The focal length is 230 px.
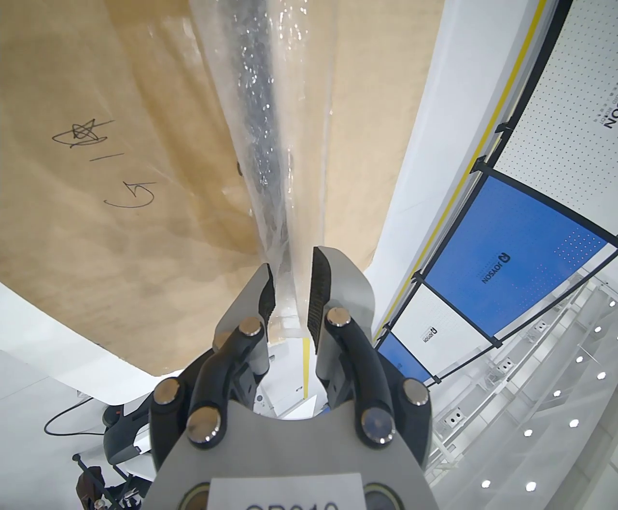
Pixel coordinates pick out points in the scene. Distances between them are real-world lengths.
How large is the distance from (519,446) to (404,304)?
3.998m

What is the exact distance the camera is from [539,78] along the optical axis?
4.310 ft

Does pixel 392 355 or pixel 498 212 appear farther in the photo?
pixel 392 355

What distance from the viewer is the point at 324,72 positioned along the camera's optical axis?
0.093 m

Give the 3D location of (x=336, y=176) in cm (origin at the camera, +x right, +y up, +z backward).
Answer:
(2.1, 4.8, -14.0)

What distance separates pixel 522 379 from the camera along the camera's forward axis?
186.00 inches

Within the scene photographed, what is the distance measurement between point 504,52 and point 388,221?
121.8cm

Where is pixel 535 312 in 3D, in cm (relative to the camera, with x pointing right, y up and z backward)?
(199.4, -47.5, -185.7)

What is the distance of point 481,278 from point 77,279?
2810 mm

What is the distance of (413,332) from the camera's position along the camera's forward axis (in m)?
3.412

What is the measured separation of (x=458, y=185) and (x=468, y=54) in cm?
108.7

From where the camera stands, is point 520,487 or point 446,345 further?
point 520,487

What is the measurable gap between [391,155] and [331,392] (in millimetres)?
150

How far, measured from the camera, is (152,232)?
107mm

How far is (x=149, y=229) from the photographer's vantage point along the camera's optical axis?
0.347 feet

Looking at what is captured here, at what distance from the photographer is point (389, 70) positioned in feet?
0.370

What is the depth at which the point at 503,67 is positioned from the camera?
126.1 cm

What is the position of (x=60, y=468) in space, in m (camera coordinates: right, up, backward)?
(-1.715, -1.500, -1.463)

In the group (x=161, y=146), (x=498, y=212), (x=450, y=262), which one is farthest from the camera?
(x=450, y=262)

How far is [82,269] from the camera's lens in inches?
4.04

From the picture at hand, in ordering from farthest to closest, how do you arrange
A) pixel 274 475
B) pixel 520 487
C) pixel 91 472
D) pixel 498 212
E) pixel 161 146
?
pixel 520 487
pixel 498 212
pixel 91 472
pixel 161 146
pixel 274 475

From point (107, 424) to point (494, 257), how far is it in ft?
10.018

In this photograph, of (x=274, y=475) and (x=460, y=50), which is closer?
(x=274, y=475)
